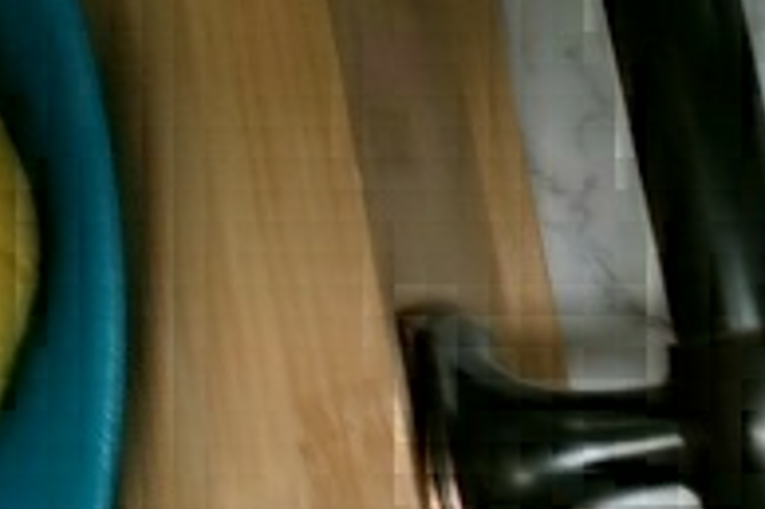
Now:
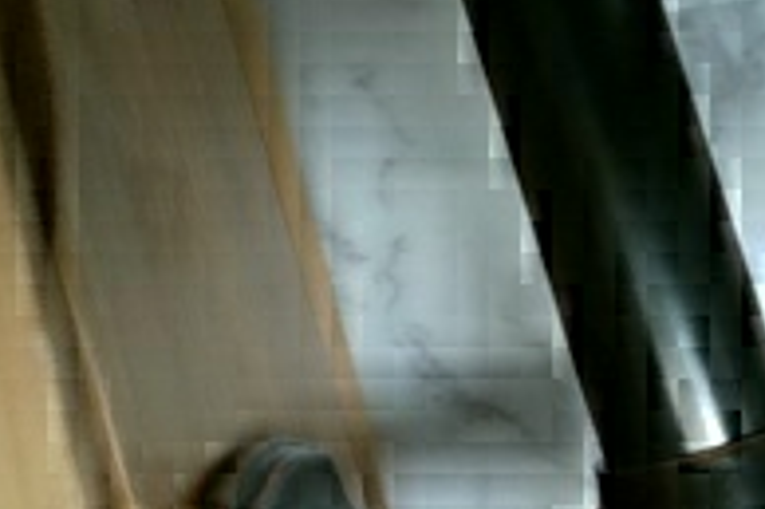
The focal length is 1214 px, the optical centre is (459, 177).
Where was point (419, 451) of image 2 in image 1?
[598, 348]
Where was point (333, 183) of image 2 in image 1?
[543, 134]
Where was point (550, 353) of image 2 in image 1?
hidden
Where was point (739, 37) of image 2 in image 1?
out of view
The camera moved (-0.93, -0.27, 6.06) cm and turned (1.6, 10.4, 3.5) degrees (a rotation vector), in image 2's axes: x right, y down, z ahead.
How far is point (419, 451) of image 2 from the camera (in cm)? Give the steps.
Match in image 1: (598, 348)
Lens distortion: small
Corrected for the turn = (598, 348) rotated by (-1.6, -10.4, -3.5) degrees = (388, 380)
Shift in y = 380 − 451 = -71 px
Pixels from centre = 380 − 177 = 203 px
Depth = (focal length × move down − pixels from centre × move ahead) / shift = (1214 × (-0.27) − 203 × 6.06) / (-71) = (-327.78 − 1230.18) / (-71) = -1557.96 / (-71) = 21.9 cm
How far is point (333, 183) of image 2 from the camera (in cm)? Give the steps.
Match in image 1: (543, 134)
Lens distortion: small
Corrected for the turn = (543, 134) rotated by (-1.6, -10.4, -3.5) degrees = (320, 170)
Shift in x = 320 − 333 = -13 px
Pixels from centre = 320 − 459 = -139 px
Depth = (focal length × move right − pixels from centre × move ahead) / shift = (1214 × (-0.93) − (-139) × 6.06) / (-13) = (-1129.02 − (-842.34)) / (-13) = -286.68 / (-13) = 22.1 cm
